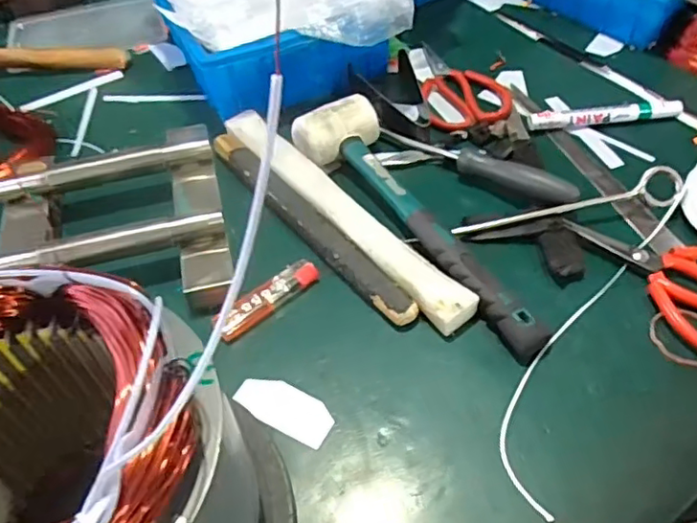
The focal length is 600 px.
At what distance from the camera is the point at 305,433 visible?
38.6cm

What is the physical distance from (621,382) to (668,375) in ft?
0.106

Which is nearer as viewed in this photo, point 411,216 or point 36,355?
point 36,355

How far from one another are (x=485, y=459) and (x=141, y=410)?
0.230 metres

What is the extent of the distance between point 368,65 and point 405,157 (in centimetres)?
11.7

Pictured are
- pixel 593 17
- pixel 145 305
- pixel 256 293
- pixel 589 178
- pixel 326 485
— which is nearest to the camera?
pixel 145 305

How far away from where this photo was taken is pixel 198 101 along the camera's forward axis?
0.628 meters

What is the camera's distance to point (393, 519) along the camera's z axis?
1.150ft

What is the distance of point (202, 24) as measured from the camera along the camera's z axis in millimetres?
543

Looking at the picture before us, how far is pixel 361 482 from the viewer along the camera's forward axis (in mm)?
365

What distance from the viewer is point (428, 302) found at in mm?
424

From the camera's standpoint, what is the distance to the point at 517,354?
0.409 m

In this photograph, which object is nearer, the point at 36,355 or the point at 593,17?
the point at 36,355

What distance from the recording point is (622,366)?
40.6cm

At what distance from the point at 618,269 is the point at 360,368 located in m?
0.209

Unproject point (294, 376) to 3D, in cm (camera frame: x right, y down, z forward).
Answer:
(-3.7, 8.0, 41.5)

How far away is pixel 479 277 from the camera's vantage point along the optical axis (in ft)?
1.418

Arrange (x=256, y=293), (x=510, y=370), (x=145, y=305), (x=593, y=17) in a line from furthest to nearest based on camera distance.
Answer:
(x=593, y=17) > (x=256, y=293) > (x=510, y=370) > (x=145, y=305)

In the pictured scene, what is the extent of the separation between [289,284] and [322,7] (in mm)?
255

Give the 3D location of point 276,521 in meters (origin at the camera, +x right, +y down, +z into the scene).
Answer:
(-0.041, 0.149, 0.344)

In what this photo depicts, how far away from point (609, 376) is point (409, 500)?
0.527ft

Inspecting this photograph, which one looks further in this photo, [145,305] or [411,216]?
[411,216]

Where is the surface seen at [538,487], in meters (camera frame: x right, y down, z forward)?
(0.113, 0.134, 0.356)
